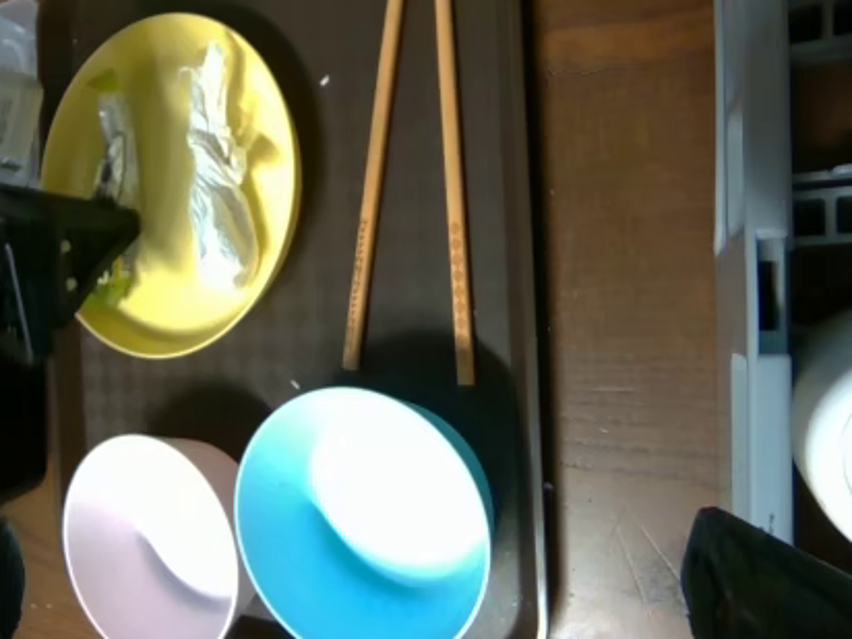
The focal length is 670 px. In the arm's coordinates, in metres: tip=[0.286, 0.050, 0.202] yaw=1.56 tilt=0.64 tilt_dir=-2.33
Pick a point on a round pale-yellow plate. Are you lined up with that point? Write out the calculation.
Round pale-yellow plate: at (172, 315)
Spot straight below the gripper: (582, 407)
Error right in the picture ≈ -0.222 m
Error up in the picture ≈ 0.037 m
Picture right, in the arm's axes = (cos(yaw), sin(yaw)) = (cos(1.56), sin(1.56)) = (0.011, 1.000)
Picture up, in the arm's axes = (-sin(yaw), cos(yaw)) = (-1.000, 0.011)
Move = error right × picture right + error up × picture up = -0.222 × (0.011, 1.000) + 0.037 × (-1.000, 0.011) = (-0.039, -0.222) m
New position = tip + move = (0.286, 0.050) + (-0.039, -0.222) = (0.247, -0.172) m
Distance to move = √((-0.039)² + (-0.222)²) = 0.225 m
Lined up (within 0.02 m)? 0.225 ≥ 0.02, so no
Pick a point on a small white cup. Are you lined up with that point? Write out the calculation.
Small white cup: at (160, 580)
Spot straight below the gripper: (582, 407)
Error right in the picture ≈ -0.230 m
Error up in the picture ≈ -0.116 m
Picture right, in the arm's axes = (cos(yaw), sin(yaw)) = (cos(1.56), sin(1.56)) = (0.011, 1.000)
Picture up, in the arm's axes = (-sin(yaw), cos(yaw)) = (-1.000, 0.011)
Move = error right × picture right + error up × picture up = -0.230 × (0.011, 1.000) + (-0.116) × (-1.000, 0.011) = (0.113, -0.231) m
New position = tip + move = (0.286, 0.050) + (0.113, -0.231) = (0.399, -0.181) m
Distance to move = √(0.113² + (-0.231)²) = 0.257 m
Lined up (within 0.02 m)? 0.257 ≥ 0.02, so no
